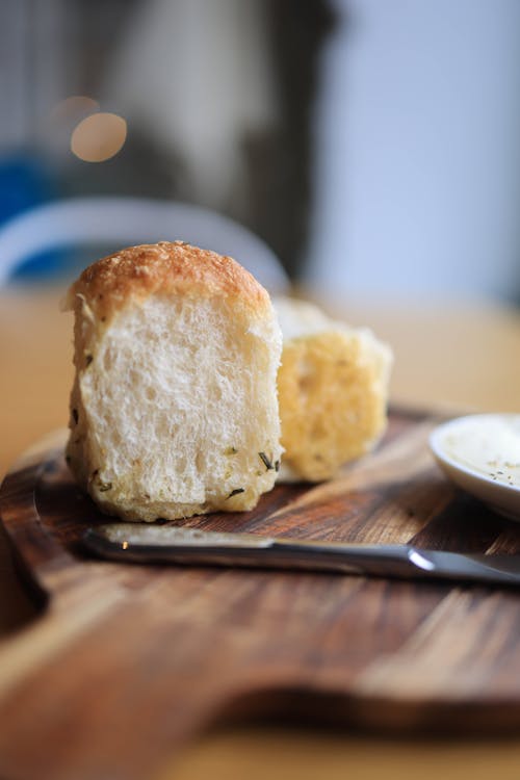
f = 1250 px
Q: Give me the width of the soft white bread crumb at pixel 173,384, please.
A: 5.7 centimeters
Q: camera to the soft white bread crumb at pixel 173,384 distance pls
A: 35.5 centimeters
